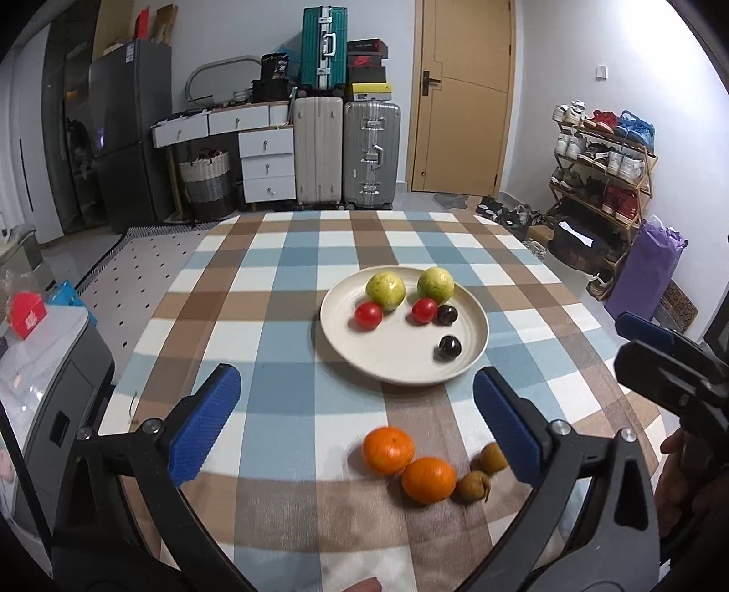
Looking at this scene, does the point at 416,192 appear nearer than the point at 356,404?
No

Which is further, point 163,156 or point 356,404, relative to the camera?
point 163,156

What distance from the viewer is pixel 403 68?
165.8cm

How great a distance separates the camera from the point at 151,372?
0.812 ft

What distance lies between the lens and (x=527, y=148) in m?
1.876

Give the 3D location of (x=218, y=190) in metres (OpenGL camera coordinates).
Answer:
(-0.916, 0.633, -1.631)

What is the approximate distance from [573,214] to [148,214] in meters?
2.896

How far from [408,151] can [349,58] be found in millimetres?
946

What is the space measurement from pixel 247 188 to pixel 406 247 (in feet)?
4.956

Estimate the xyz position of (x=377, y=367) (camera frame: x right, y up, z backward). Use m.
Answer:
(0.022, -0.084, -0.281)

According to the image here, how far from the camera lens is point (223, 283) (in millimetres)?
397

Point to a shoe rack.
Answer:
(601, 183)

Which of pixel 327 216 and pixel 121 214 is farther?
pixel 121 214

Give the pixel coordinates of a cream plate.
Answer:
(397, 359)

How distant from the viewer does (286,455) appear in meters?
0.200

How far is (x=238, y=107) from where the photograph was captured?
133.7 cm

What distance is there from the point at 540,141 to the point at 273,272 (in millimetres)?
2363

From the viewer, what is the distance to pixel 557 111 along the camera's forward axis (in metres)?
1.150

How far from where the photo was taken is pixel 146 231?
1570 millimetres
